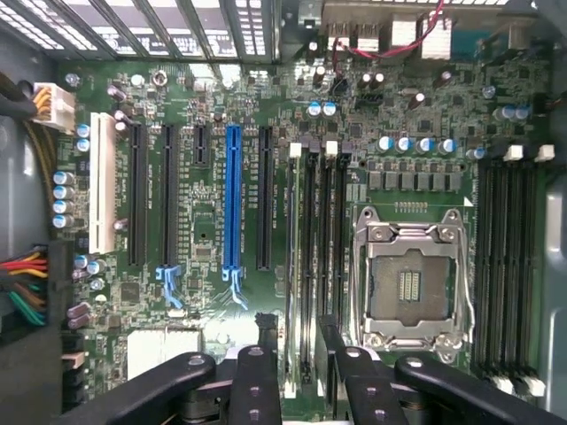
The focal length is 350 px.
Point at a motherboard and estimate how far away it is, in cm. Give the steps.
Location: (282, 197)
Edge pixels: (73, 240), (538, 238)
Span in the image = sqrt((538 - 73)**2 + (240 - 238)**2) = 465 px
Real span ~ 30.6 cm
Depth = focal length * real span / span in the image = 350 * 30.6 / 465 = 23.0 cm
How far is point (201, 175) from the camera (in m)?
0.227
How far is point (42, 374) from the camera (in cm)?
18.9
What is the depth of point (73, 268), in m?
0.222
